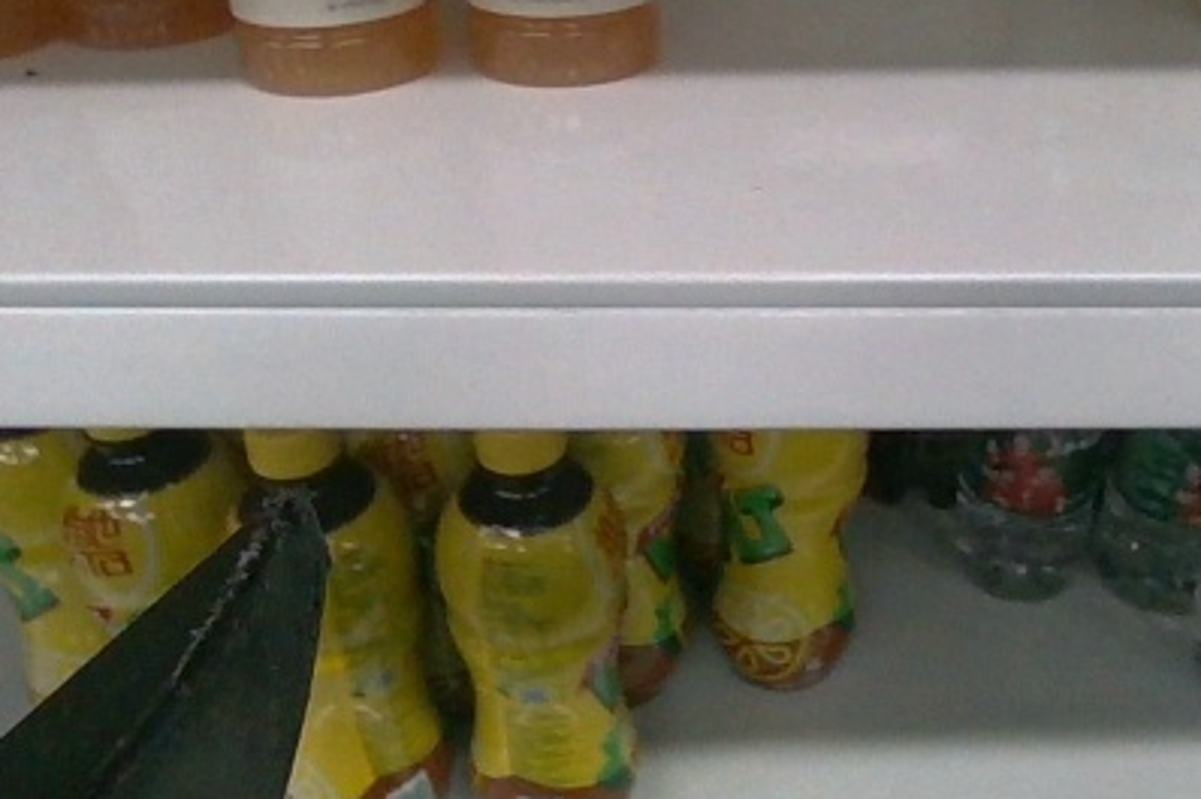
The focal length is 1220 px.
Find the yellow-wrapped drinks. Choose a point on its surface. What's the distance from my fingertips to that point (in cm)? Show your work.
Where the fingertips would meet: pixel (809, 550), depth: about 10.0 cm
Yellow-wrapped drinks: pixel (529, 643), depth: about 40.6 cm
Ahead = object depth - fingertip depth = 40.6 - 10.0 = 30.6 cm
Right of the fingertips: about -6.7 cm
Down from the fingertips: about 10.1 cm
Distance = sqrt(ahead^2 + right^2 + down^2) = sqrt(30.6^2 + (-6.7)^2 + 10.1^2) = 32.9 cm
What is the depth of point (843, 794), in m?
0.503
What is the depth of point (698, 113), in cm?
36.1
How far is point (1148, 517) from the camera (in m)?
0.563
